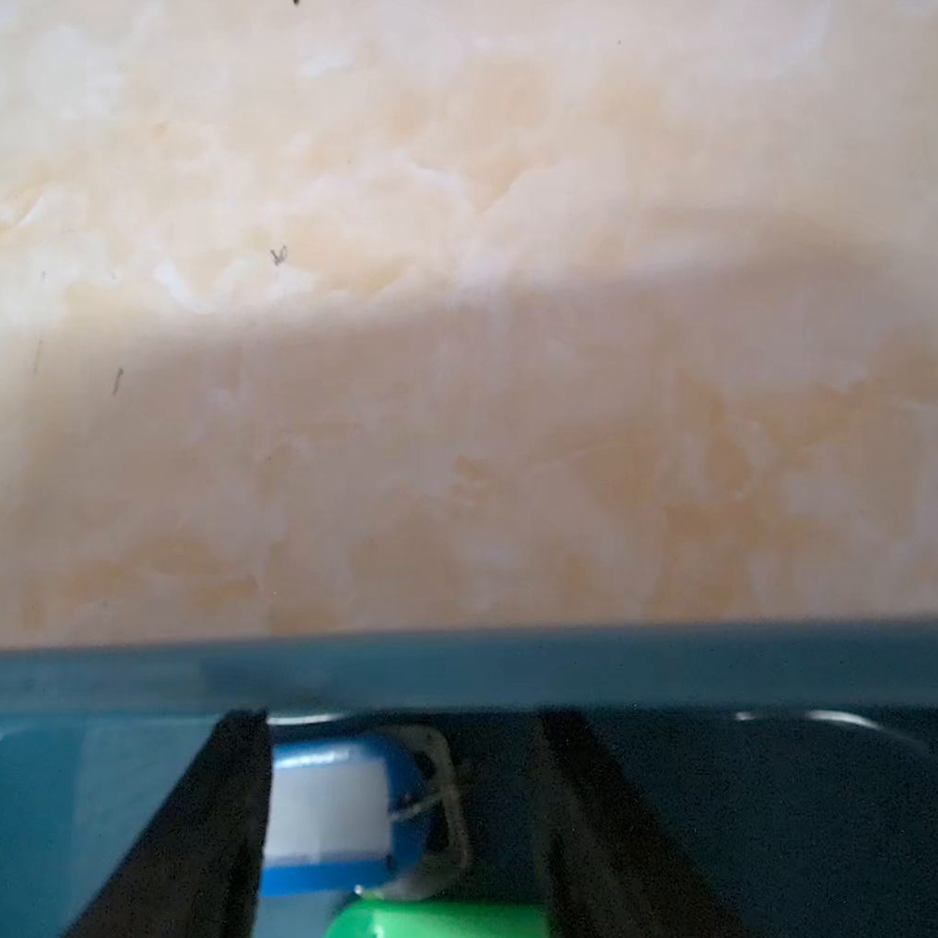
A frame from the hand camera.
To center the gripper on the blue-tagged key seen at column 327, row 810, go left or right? left
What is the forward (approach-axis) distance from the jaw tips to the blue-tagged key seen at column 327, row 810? around 0.006m
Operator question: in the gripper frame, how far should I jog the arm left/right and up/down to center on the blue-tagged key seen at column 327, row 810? left by 0.012m, down by 0.021m
